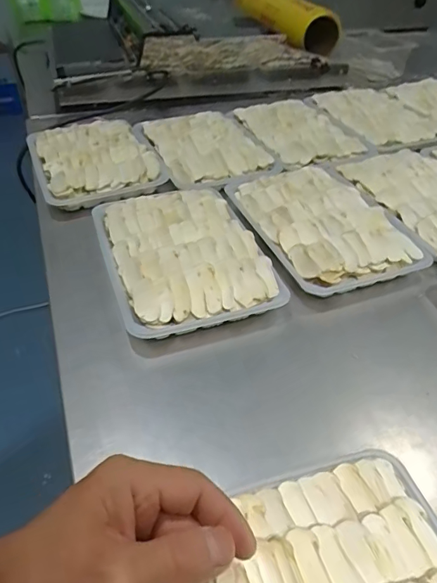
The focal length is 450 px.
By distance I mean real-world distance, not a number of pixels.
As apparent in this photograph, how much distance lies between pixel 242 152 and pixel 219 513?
54.2 centimetres

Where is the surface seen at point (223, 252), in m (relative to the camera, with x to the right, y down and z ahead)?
(0.005, -0.041, 0.476)

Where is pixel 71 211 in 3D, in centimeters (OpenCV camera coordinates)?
(-19.0, -10.2, 58.4)

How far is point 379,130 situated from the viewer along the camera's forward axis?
2.400 ft

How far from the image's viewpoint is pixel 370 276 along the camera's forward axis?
1.590 feet

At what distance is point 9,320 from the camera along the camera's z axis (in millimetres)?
1395

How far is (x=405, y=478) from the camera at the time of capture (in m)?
0.311

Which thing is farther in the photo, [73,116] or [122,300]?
[73,116]

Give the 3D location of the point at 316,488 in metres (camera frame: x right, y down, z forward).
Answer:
(0.065, 0.130, 0.300)

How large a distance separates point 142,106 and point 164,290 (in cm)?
53.7

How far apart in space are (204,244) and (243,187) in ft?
0.497

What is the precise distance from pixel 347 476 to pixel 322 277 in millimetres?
211

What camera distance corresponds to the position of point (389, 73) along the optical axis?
3.489 ft

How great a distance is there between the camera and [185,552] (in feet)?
0.634

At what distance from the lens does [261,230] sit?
0.536 meters

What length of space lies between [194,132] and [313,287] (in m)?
0.365

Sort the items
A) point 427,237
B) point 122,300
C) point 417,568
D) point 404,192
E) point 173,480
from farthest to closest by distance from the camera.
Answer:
point 404,192 > point 427,237 > point 122,300 > point 417,568 > point 173,480

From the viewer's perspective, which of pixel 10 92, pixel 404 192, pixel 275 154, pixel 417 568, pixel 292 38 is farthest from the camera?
pixel 10 92

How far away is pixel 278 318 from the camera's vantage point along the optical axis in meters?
0.448

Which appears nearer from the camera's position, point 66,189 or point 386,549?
point 386,549

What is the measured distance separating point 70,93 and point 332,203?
0.582 meters

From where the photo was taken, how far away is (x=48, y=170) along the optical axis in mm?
616

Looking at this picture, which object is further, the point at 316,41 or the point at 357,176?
the point at 316,41
